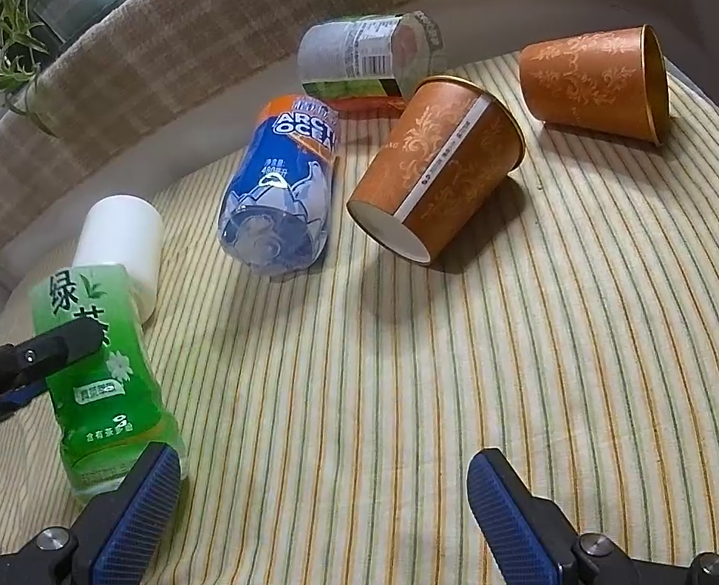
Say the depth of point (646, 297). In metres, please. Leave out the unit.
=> 0.18
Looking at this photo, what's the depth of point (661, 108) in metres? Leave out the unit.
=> 0.23
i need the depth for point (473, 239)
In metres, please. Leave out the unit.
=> 0.24
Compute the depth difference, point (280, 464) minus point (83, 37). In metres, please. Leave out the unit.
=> -0.13
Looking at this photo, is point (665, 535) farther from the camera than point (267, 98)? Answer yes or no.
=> No.
